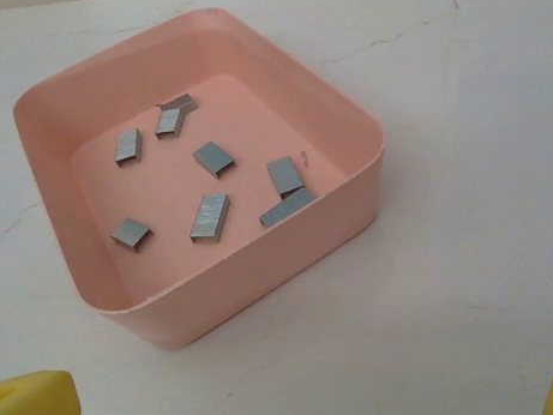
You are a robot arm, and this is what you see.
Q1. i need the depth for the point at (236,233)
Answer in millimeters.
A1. 223 mm or so.

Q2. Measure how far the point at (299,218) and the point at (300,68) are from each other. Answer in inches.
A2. Somewhere around 3.6 in.

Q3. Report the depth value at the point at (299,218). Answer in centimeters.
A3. It's roughly 16.8 cm from the lens.

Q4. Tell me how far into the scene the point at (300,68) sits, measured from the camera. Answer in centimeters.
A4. Close to 22.8 cm.

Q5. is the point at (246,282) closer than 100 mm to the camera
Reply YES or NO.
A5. NO.

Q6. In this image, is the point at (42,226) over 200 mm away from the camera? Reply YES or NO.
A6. YES.

